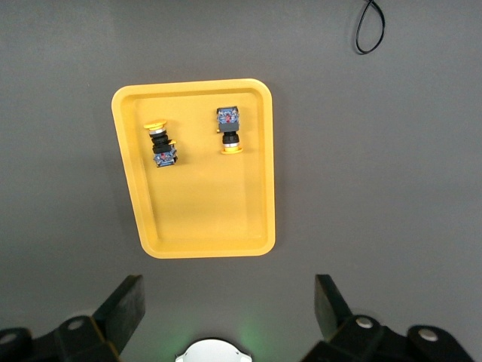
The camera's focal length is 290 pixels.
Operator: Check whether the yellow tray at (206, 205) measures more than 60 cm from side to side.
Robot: No
